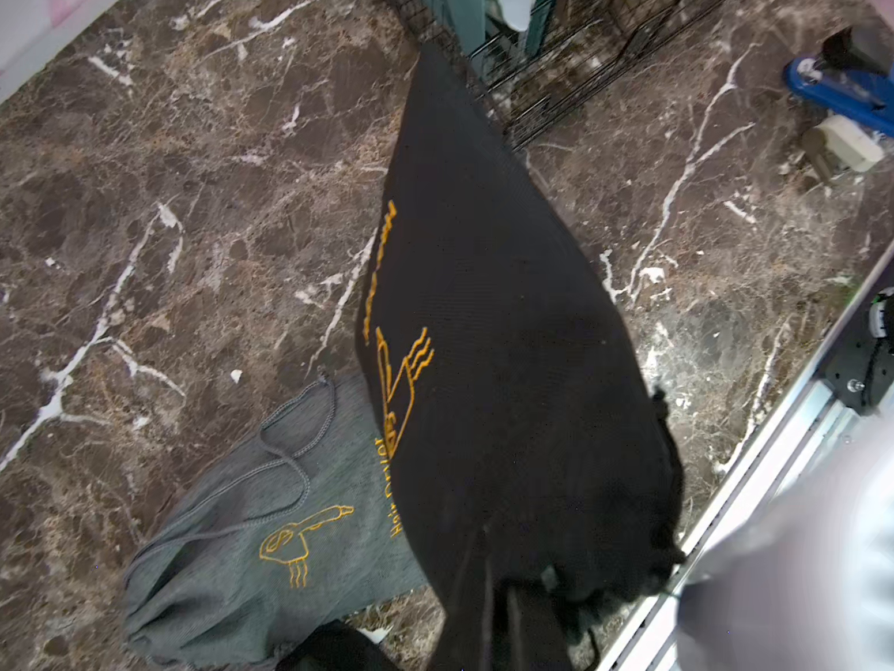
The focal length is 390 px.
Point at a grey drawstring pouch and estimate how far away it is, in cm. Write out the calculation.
Pixel: (278, 549)
Endpoints: (220, 461), (306, 635)
Apparent size = sqrt((306 - 220)^2 + (635 - 461)^2) = 194 px
Physical size: about 14.8 cm
Distance = focal length * physical size / apparent size = 390 * 14.8 / 194 = 29.8 cm
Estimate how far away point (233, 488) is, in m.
0.25
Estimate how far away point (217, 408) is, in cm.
33.6
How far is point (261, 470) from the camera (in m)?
0.26
